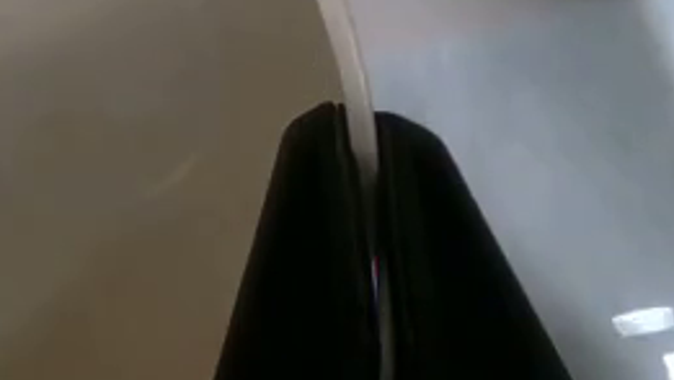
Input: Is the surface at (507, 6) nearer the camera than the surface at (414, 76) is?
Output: Yes
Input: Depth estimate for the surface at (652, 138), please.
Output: 659 millimetres
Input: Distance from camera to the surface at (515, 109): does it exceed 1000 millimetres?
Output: No
